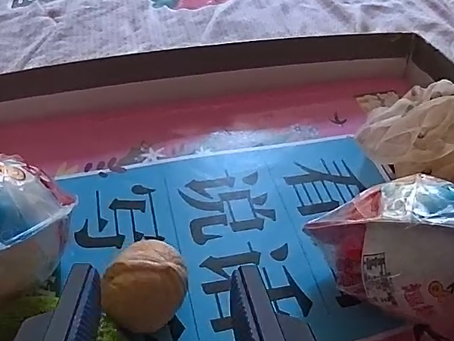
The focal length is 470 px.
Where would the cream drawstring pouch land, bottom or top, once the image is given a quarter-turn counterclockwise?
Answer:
top
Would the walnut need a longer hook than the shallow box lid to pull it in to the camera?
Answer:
no
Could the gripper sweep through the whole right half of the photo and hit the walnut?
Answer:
no
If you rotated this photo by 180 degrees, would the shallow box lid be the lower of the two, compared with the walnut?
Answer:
yes
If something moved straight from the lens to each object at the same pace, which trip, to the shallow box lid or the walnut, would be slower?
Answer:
the shallow box lid
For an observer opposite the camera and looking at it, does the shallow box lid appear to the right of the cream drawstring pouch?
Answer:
yes
